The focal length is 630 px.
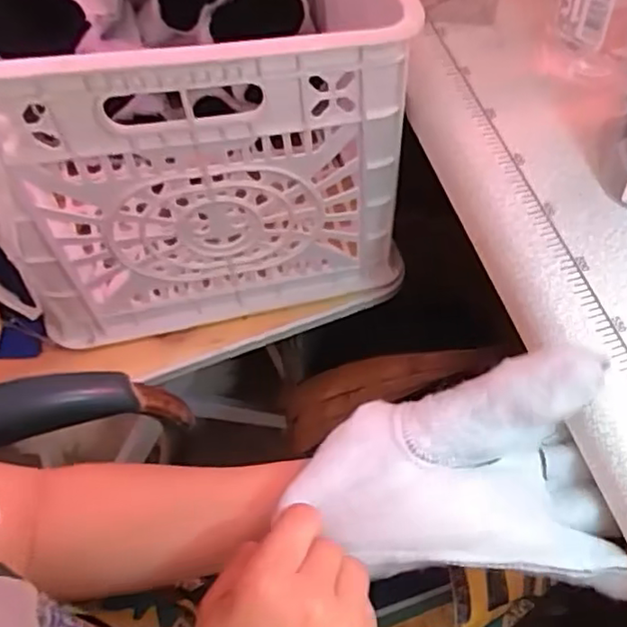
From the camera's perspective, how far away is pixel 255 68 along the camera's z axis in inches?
18.13

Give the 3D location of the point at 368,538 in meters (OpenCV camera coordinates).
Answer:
(0.030, 0.120, 0.323)

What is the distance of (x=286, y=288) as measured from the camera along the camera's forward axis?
0.660 metres

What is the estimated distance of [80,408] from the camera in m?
0.458

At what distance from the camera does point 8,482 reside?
38.8 centimetres

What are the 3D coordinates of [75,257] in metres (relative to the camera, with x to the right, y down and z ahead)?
(-0.178, -0.037, 0.579)

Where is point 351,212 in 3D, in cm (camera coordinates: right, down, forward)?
(4.3, -8.6, 59.3)

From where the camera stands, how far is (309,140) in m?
0.521

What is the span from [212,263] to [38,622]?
1.186 ft

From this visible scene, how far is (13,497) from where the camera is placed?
37.6 cm

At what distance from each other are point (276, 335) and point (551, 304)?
0.327 metres

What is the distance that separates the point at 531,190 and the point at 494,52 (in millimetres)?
148

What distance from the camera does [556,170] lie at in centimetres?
44.8

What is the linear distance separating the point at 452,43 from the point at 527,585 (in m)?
0.442

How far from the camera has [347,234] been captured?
619 mm

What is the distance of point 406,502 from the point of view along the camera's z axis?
32.3cm

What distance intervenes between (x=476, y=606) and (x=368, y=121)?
1.253ft
